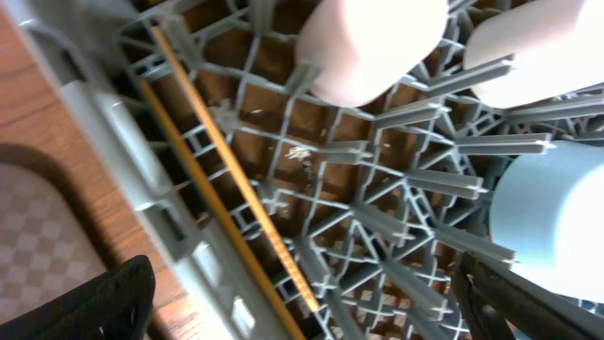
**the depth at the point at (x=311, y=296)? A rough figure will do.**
24 cm

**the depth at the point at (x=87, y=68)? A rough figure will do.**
16 cm

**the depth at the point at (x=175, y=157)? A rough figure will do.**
22 cm

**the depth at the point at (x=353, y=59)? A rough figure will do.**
16 cm

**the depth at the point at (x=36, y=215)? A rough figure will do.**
22 cm

